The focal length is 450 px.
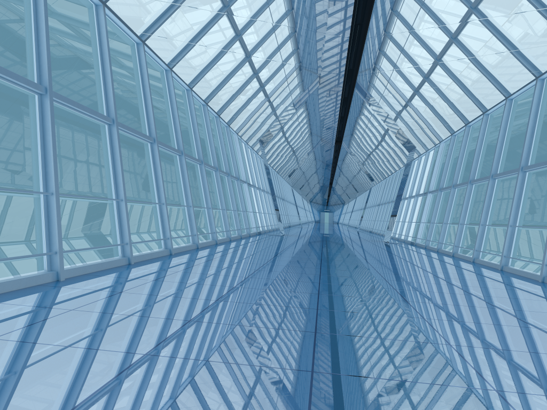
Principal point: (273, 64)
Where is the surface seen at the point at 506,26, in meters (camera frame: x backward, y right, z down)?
(-7.47, 3.84, -0.61)

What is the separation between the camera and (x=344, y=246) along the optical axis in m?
15.3

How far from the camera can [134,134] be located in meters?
8.69

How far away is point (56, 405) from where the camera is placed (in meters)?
1.98

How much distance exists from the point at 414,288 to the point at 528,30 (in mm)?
4667

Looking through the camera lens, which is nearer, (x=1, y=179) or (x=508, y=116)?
(x=508, y=116)

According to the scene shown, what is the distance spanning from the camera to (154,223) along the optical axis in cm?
2608

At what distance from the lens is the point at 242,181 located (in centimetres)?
1998

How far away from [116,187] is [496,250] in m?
24.9

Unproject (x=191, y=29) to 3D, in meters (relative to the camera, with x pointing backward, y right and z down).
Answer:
(-8.72, -1.58, -0.67)

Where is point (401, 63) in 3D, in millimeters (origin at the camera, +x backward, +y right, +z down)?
(-8601, 2433, -7)

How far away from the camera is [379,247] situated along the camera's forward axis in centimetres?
1562

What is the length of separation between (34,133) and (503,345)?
40150 millimetres

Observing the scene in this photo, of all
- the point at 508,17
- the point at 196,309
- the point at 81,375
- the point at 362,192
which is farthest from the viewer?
the point at 362,192

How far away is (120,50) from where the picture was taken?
38392mm

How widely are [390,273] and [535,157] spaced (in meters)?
25.8

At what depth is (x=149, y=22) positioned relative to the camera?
29.4 feet

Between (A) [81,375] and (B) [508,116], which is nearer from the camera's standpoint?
(A) [81,375]

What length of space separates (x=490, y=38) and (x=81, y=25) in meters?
40.1

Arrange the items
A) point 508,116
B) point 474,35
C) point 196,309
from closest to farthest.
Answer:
point 196,309
point 474,35
point 508,116

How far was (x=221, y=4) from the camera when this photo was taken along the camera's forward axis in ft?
23.5

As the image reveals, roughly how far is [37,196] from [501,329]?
37.1 m
